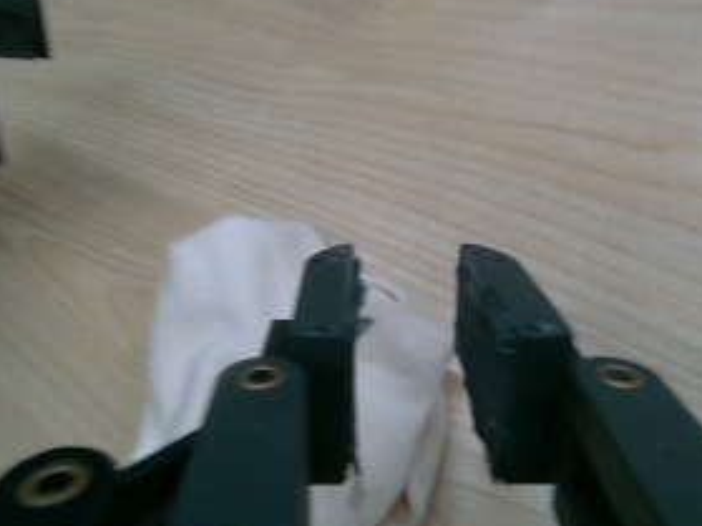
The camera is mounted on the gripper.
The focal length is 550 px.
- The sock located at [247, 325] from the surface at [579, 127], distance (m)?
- About 0.131 m.
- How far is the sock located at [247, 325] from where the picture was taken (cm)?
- About 14.0 cm.
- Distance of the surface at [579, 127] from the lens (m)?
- The surface at [579, 127] sits about 0.187 m away.
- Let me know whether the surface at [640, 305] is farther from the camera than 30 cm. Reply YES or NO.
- NO
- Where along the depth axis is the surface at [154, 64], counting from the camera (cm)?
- 28.8 cm or so.
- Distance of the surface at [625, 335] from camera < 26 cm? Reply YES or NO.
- YES
